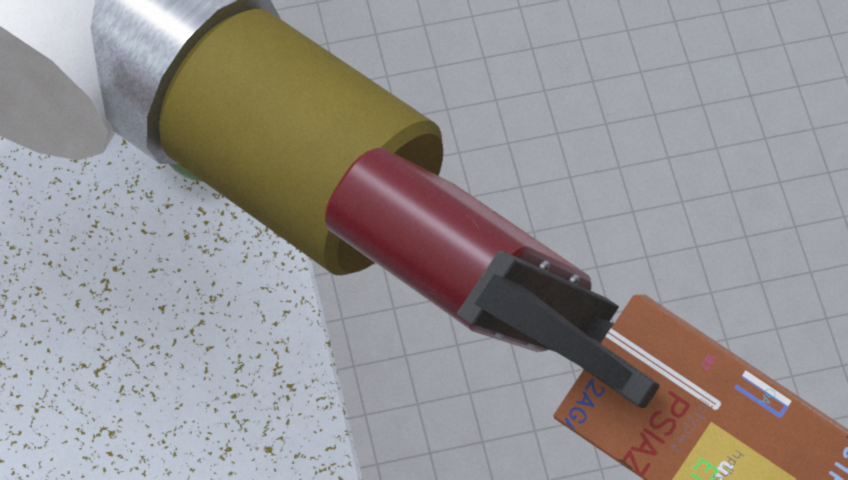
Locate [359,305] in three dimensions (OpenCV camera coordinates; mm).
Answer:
(-55, 56, 1915)

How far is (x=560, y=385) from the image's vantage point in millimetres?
1887

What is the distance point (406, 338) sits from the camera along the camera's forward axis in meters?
1.902

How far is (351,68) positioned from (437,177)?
45mm

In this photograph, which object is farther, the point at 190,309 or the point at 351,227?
the point at 190,309

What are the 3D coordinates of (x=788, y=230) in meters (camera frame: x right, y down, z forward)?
(0.316, -0.008, 1.956)

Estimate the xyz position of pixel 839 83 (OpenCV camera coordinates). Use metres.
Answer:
(0.372, -0.140, 2.022)

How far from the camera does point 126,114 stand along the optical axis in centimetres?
73.4

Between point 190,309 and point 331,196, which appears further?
point 190,309

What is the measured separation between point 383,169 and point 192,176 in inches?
13.15

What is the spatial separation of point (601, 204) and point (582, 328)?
1234 mm

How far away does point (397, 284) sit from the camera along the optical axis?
192.4 centimetres

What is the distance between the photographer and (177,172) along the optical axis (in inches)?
39.59

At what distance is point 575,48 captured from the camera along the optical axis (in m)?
2.032

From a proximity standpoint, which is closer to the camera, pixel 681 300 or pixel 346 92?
pixel 346 92

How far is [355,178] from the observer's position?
67.8 cm

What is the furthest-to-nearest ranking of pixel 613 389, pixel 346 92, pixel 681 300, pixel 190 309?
1. pixel 681 300
2. pixel 190 309
3. pixel 346 92
4. pixel 613 389

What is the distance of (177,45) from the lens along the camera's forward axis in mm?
720

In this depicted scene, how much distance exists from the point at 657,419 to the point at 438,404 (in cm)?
123.2

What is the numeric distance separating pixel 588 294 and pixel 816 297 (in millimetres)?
1242

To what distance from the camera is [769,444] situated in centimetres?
64.3

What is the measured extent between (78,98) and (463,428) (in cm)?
115.8

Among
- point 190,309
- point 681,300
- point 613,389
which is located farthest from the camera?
point 681,300
